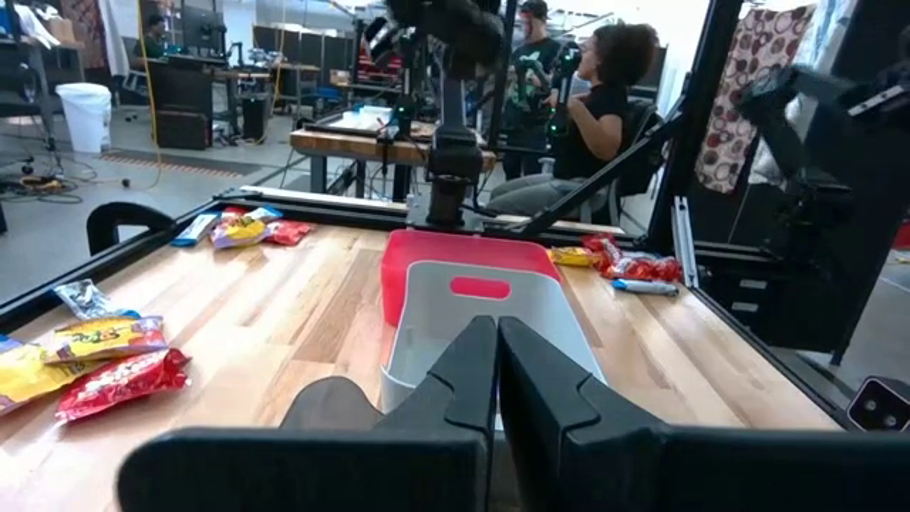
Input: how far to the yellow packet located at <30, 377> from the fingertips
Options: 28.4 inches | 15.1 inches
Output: 15.1 inches
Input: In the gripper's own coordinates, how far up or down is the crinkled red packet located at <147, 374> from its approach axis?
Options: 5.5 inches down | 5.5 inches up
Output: 5.5 inches down
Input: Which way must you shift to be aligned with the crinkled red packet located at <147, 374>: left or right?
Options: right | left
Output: left
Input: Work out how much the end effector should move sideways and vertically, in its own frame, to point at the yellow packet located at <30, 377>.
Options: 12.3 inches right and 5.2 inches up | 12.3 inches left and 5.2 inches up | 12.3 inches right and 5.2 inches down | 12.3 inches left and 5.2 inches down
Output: 12.3 inches left and 5.2 inches down
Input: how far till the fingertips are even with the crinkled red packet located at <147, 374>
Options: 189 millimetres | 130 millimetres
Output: 189 millimetres
